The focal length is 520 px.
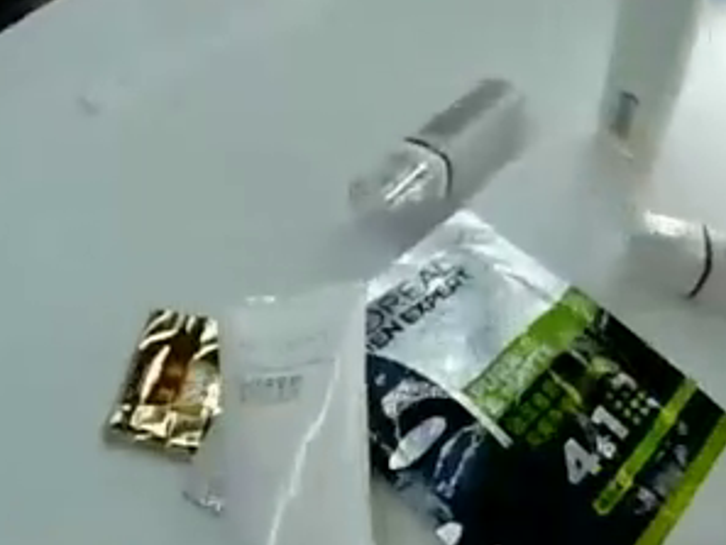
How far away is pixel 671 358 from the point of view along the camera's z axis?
19.3 cm

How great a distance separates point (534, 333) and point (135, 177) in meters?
0.253

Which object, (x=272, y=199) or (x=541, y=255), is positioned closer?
(x=541, y=255)

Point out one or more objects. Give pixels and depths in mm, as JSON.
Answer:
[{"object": "red-collared bottle", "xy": [658, 25], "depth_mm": 205}, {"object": "gold packet", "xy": [165, 377], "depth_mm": 207}, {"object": "silver bottle", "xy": [441, 147], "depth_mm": 245}, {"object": "white bench", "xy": [6, 248], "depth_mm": 284}, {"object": "dark sachet", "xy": [541, 431], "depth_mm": 175}]

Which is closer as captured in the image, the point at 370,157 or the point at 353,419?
the point at 353,419

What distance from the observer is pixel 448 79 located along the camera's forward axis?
13.33 inches

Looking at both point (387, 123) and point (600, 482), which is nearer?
point (600, 482)

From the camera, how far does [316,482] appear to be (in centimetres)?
15.1

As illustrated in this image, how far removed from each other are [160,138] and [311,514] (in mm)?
280

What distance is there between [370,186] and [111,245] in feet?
0.488

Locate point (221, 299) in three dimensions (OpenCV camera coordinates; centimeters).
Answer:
(-6.5, 1.1, 23.3)

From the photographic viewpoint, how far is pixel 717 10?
46.7cm

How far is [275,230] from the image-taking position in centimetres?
25.8

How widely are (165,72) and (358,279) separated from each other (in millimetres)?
296

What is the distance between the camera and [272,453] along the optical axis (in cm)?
15.8

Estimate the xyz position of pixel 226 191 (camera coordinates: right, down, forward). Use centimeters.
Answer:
(-7.6, -4.7, 28.3)

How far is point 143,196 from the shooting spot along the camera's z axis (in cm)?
29.1

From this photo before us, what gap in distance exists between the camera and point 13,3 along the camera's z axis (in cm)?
228.7
